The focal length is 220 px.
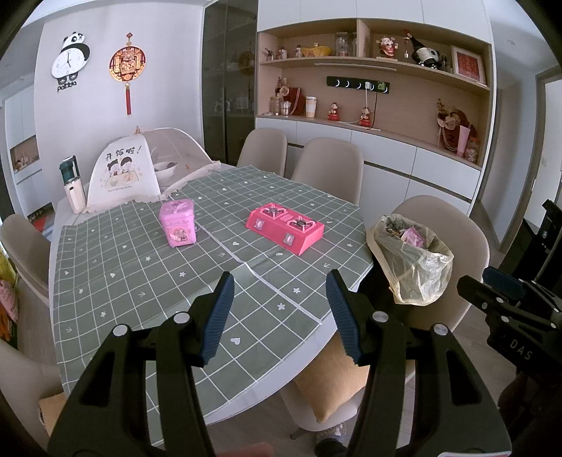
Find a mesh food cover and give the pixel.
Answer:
[140,172]

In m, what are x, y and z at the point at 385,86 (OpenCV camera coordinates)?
(0.709, -0.917, 1.092)

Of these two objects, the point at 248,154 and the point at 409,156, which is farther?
the point at 248,154

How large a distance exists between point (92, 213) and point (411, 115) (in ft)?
5.928

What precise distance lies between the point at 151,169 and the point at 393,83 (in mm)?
1508

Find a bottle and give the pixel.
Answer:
(72, 186)

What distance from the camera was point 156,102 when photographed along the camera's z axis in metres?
1.614

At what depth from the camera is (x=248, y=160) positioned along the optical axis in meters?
1.502

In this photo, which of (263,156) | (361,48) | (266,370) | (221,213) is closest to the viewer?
(266,370)

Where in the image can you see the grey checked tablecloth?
(140, 274)

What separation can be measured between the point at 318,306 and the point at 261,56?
1.784m

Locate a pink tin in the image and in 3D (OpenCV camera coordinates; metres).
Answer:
(177, 227), at (-0.223, 0.007, 0.443)

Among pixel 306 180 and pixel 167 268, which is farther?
pixel 306 180

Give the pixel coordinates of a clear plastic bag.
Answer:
(413, 266)

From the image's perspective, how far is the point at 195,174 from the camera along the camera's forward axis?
0.868 metres

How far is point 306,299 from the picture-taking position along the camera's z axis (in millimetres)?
371

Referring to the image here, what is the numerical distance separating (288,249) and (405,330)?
1.391ft

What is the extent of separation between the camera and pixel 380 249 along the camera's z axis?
18.01 inches

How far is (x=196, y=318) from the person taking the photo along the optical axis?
0.258ft

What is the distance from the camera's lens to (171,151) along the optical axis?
35.44 inches

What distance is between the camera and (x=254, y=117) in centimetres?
163.5

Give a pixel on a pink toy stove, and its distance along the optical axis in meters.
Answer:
(285, 229), 0.498 meters

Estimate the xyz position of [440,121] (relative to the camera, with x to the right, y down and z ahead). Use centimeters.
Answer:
(101.0, -64.2, 95.1)
